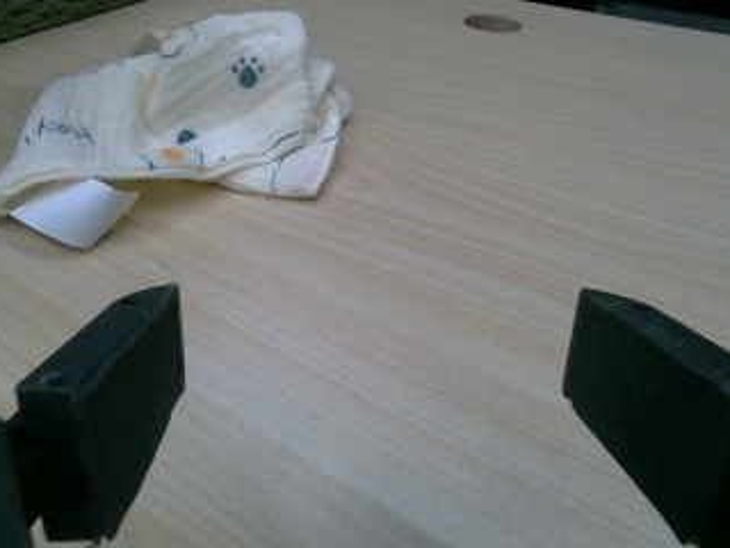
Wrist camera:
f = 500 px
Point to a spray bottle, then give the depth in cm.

Not found.

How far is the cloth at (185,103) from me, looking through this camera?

24.5 cm.

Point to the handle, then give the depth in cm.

No handle in this image.

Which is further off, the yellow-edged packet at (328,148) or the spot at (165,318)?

No yellow-edged packet in view.

